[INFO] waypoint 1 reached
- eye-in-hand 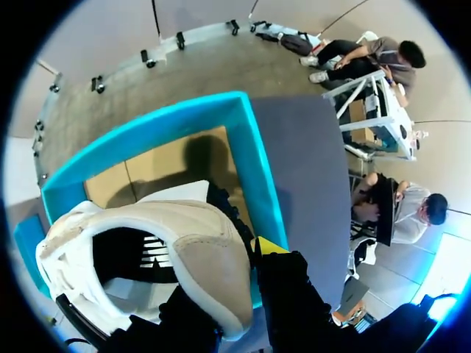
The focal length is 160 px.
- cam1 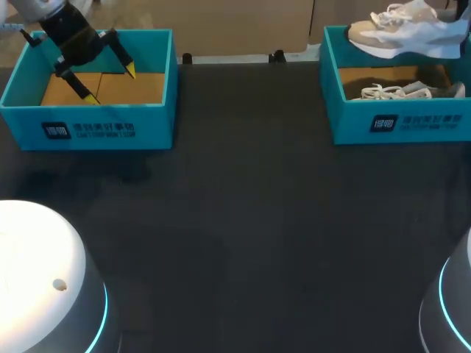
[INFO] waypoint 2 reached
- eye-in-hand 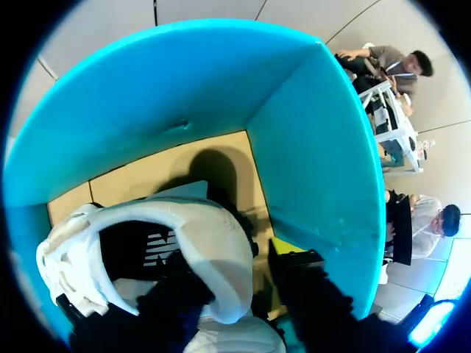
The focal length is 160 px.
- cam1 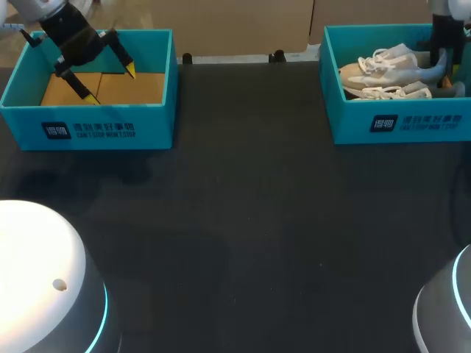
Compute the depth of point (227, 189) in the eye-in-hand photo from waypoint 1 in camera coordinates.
about 295 millimetres
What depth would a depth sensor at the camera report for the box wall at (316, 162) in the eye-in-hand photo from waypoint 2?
about 86 millimetres
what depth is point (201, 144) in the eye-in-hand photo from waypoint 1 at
about 274 millimetres
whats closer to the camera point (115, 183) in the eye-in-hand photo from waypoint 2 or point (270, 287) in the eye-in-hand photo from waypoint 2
point (115, 183) in the eye-in-hand photo from waypoint 2
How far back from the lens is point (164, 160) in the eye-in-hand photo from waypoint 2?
about 149 millimetres
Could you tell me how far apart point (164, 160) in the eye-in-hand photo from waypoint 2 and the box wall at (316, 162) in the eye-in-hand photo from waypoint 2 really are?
about 145 millimetres
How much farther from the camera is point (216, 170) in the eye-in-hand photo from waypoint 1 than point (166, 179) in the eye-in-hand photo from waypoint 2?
137 millimetres
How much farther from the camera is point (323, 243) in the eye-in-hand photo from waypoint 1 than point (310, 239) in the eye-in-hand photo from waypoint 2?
275 millimetres
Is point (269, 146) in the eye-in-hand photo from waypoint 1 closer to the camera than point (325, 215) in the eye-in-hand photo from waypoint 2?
no
